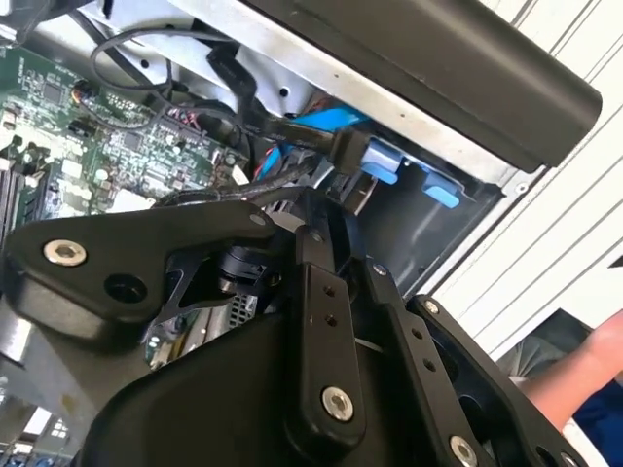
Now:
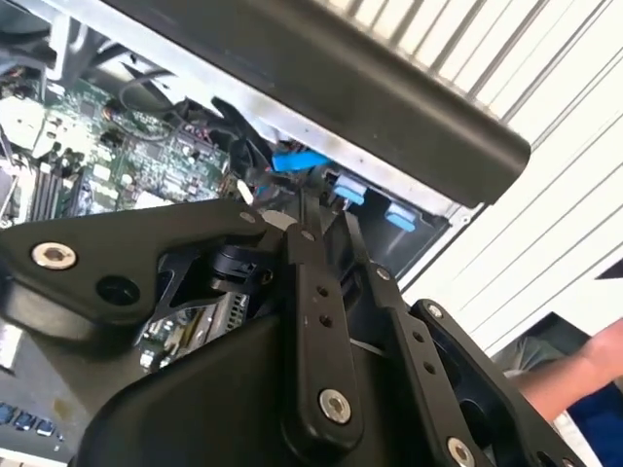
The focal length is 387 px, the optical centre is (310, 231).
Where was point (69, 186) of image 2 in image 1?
[33, 185]
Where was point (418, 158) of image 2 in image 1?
[471, 109]
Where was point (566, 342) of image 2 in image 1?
[566, 339]
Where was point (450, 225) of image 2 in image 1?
[503, 195]
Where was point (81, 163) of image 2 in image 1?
[47, 160]
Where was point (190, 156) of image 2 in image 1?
[175, 145]
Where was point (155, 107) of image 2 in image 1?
[134, 86]
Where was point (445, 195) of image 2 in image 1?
[500, 157]
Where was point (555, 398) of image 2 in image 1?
[562, 396]
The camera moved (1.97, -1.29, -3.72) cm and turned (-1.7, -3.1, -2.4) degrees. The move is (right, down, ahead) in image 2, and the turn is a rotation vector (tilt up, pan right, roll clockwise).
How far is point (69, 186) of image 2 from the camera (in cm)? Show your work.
Same point in image 1: (33, 185)
Lens distortion: small
Without the rotation = (33, 185) rotated by (1.7, 3.1, 2.4) degrees = (65, 164)
Shift in y = 164 - 186 = -22 px
Pixels from centre = 164 - 231 = -67 px
Depth = (focal length × move down - pixels from centre × move ahead) / shift = (387 × (-1.29) - (-67) × (-3.72)) / (-22) = (-499.23 - 249.24) / (-22) = -748.47 / (-22) = 34.0 cm
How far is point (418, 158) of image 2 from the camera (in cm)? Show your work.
Same point in image 1: (471, 109)
Lens distortion: small
Without the rotation = (471, 109) rotated by (1.7, 3.1, 2.4) degrees = (503, 101)
Shift in x = 503 - 418 = 85 px
Pixels from centre = 503 - 310 = 193 px
Depth = (focal length × move right - pixels from centre × move ahead) / shift = (387 × 1.97 - 193 × (-3.72)) / 85 = (762.39 - (-717.96)) / 85 = 1480.35 / 85 = 17.4 cm
